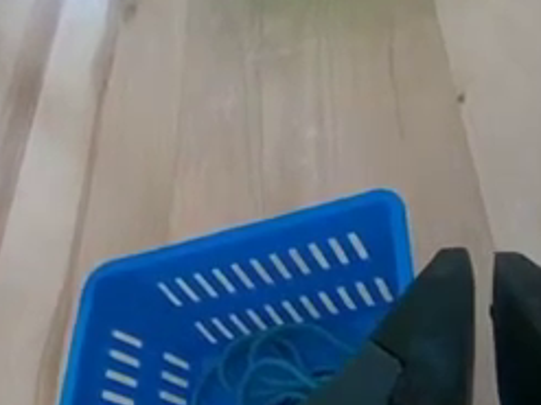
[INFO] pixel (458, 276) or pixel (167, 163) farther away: pixel (167, 163)
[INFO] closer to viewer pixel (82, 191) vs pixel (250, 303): pixel (250, 303)
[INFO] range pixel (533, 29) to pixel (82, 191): 0.231 m
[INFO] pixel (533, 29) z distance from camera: 0.301 m
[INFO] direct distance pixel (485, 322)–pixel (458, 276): 0.160 m
